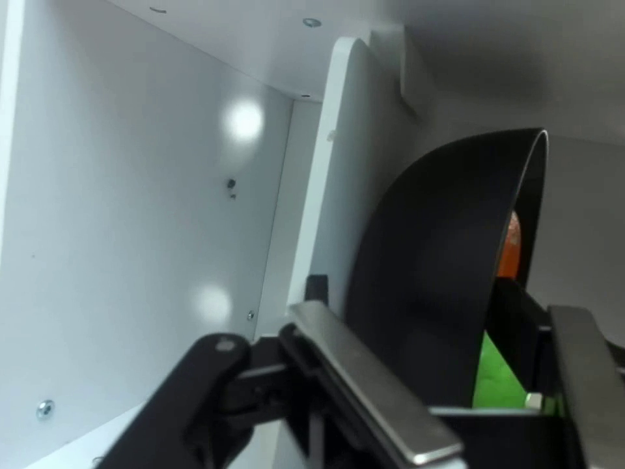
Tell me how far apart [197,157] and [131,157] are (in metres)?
0.063

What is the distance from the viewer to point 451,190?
17.4cm

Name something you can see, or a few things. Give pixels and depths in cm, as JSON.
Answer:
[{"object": "flat white shelf", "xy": [355, 169], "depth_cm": 18.6}]

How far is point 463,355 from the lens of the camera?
15.4cm

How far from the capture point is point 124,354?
0.990 feet

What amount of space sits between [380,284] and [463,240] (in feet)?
0.120

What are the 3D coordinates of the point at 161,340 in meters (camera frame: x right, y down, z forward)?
(-0.105, 0.074, 0.336)

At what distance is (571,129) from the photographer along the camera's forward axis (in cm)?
33.6

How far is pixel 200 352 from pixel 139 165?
0.197 metres

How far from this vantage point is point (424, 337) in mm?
163

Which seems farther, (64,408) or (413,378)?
(64,408)

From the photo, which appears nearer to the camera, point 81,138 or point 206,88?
point 81,138

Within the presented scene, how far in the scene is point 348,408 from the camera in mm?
88

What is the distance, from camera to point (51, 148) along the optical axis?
8.80 inches

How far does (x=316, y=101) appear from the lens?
0.431 m

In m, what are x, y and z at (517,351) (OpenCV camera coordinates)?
(0.063, 0.036, 0.145)

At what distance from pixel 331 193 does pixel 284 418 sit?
3.13 inches

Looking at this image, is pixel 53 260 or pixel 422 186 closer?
pixel 422 186
